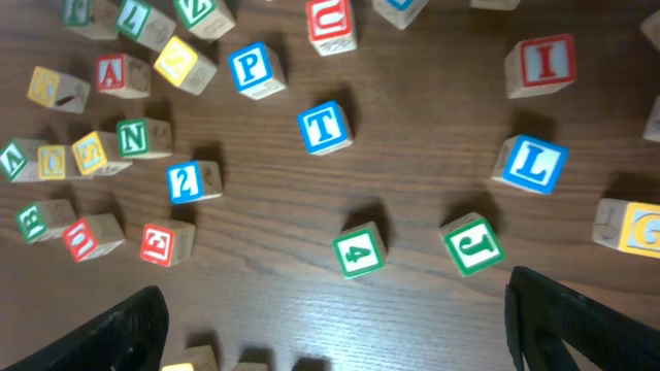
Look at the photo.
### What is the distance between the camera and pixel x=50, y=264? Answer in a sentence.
Seen from the camera, pixel x=50, y=264 lies at a depth of 13 inches.

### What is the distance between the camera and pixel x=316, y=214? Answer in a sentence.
Seen from the camera, pixel x=316, y=214 lies at a depth of 11 inches.

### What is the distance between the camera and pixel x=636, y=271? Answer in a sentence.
Seen from the camera, pixel x=636, y=271 lies at a depth of 9 inches.

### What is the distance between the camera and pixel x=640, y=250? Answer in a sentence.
Seen from the camera, pixel x=640, y=250 lies at a depth of 8 inches.

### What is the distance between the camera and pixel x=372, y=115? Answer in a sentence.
Seen from the camera, pixel x=372, y=115 lies at a depth of 10 inches.

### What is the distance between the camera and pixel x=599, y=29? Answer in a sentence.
Seen from the camera, pixel x=599, y=29 lies at a depth of 9 inches.

